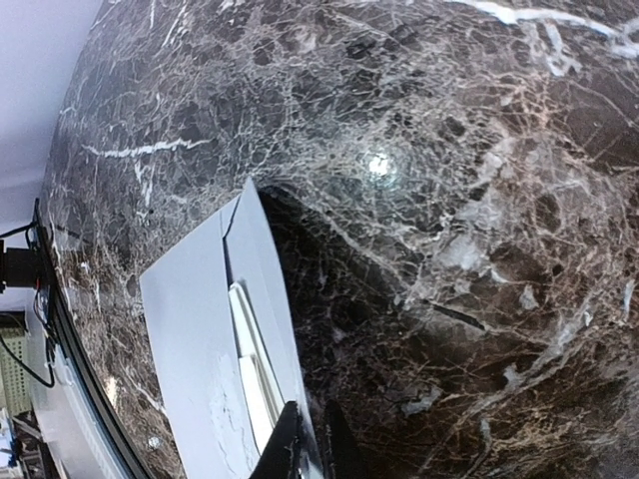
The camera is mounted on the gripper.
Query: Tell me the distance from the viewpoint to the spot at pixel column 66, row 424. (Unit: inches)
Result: Maybe 14.1 inches.
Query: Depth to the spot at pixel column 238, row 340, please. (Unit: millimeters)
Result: Roughly 144 millimeters.
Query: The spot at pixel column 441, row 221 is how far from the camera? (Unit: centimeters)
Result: Estimated at 10.0 centimeters.
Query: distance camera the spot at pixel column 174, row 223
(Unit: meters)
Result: Somewhere near 0.186 meters.
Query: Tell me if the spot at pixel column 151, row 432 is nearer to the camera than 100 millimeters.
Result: no
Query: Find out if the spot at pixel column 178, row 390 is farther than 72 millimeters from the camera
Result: yes
